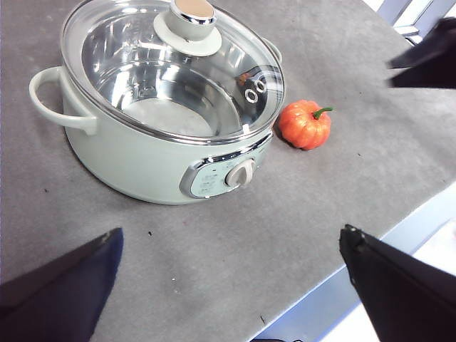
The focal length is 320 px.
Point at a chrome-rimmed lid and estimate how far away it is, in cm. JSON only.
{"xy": [94, 14], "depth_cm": 33.3}
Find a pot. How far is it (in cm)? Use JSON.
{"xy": [173, 88], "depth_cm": 47.6}
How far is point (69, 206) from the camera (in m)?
0.37
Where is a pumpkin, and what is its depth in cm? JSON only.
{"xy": [304, 124], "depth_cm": 50.9}
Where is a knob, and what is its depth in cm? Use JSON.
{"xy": [239, 176], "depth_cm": 35.8}
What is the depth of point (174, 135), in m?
0.29
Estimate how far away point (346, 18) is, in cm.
88.9
